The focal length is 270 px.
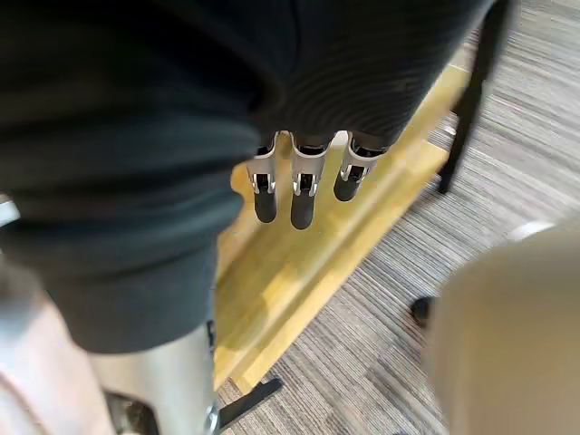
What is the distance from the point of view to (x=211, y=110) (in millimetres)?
46

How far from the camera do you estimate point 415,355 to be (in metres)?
0.507

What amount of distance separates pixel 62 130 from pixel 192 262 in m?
0.031

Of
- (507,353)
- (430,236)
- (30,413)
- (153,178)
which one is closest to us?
(153,178)

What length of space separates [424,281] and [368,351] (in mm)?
174

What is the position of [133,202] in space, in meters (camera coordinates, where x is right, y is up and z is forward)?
(-0.025, 0.005, 0.046)

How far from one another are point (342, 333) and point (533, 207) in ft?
1.367

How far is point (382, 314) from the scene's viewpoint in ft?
1.777

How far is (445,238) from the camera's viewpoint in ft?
1.723

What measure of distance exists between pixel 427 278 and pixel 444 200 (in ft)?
0.516

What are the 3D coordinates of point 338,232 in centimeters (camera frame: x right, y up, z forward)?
(6.3, -0.4, 31.2)

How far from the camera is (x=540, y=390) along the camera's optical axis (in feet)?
0.428

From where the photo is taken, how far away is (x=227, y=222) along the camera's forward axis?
0.060m

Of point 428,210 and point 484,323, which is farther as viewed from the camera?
point 428,210

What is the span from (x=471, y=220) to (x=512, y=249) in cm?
42.9

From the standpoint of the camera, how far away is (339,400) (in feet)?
1.775

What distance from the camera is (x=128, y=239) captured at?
48 mm

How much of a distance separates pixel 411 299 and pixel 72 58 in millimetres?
586

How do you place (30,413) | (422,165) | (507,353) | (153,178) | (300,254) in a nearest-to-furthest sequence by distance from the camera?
(153,178)
(507,353)
(30,413)
(300,254)
(422,165)

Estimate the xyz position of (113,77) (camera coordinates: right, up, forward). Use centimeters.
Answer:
(-2.2, 2.0, 3.6)

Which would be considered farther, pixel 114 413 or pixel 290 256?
pixel 290 256

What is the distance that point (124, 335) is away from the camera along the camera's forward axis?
56 millimetres
